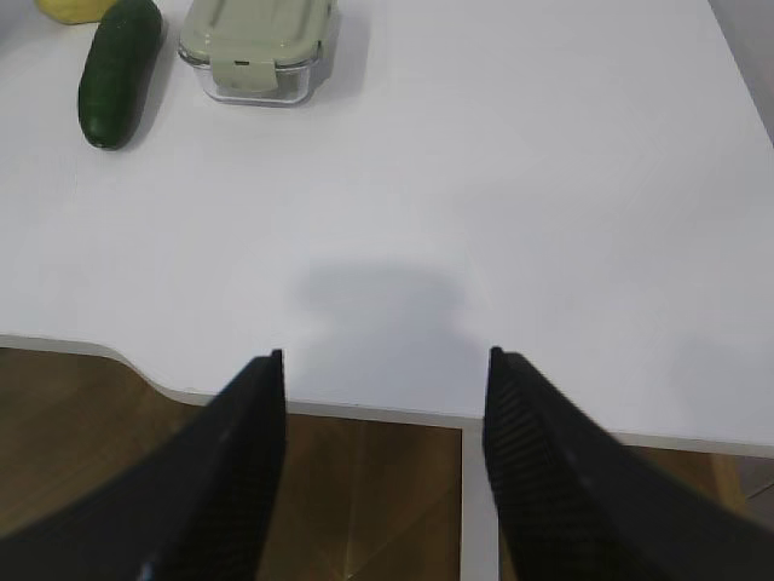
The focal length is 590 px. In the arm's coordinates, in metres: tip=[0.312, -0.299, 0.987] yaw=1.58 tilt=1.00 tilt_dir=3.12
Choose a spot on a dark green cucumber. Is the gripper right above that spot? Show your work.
Dark green cucumber: at (127, 36)
Spot straight below the gripper: (354, 546)
Error right in the image ≈ -0.179 m
Error up in the image ≈ 0.355 m
Image right, in the arm's axes = (cos(yaw), sin(yaw)) = (cos(1.58), sin(1.58)) = (-0.009, 1.000)
Image up, in the arm's axes = (-sin(yaw), cos(yaw)) = (-1.000, -0.009)
Move = error right × image right + error up × image up = -0.179 × (-0.009, 1.000) + 0.355 × (-1.000, -0.009) = (-0.353, -0.182) m
Goal = tip + move = (0.312, -0.299) + (-0.353, -0.182) = (-0.041, -0.481) m
Length of the move = √((-0.353)² + (-0.182)²) = 0.397 m
Lined up (within 0.02 m)? 0.397 ≥ 0.02, so no
